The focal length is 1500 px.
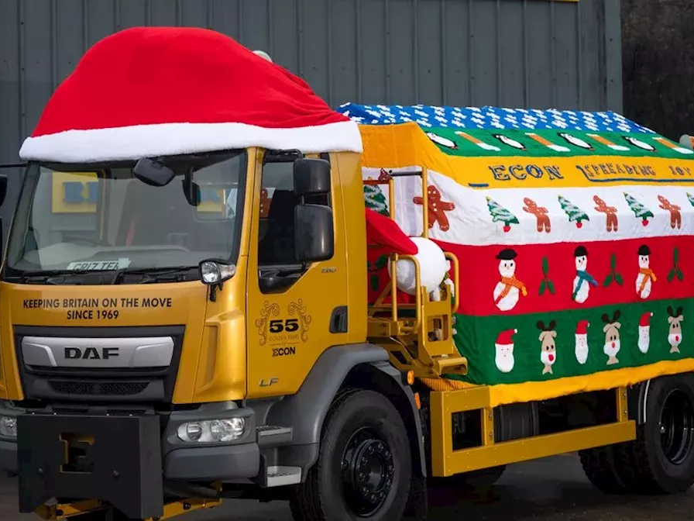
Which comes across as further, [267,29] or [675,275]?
[267,29]

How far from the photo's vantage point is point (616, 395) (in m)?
12.0

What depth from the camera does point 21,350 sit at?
9085 millimetres

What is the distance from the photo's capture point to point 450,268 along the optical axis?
10.4 metres

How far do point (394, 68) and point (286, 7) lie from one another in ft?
4.74

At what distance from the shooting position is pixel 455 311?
1045cm

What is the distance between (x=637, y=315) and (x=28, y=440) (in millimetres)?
5315

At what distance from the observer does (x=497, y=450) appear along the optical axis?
1061 centimetres

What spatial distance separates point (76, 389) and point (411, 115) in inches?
143

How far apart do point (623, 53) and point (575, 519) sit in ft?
93.0

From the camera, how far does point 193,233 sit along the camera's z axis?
8749mm

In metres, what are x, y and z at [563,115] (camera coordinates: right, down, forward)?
(1.84, -1.23, 12.80)

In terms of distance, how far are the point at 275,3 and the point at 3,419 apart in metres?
8.43

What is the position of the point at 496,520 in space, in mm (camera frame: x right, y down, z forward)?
(1098, 1904, 11010)

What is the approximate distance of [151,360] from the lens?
8.57 m

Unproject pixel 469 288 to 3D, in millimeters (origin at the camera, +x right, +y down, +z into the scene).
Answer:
(853, 191, 10434)

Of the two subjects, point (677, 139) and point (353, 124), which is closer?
point (353, 124)

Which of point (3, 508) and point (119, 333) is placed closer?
point (119, 333)

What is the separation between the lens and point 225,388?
8518 millimetres

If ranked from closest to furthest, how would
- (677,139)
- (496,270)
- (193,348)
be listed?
(193,348), (496,270), (677,139)

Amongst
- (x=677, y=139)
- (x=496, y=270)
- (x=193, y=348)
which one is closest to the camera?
(x=193, y=348)

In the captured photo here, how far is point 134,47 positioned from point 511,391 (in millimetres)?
3635

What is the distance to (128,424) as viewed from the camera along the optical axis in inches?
329
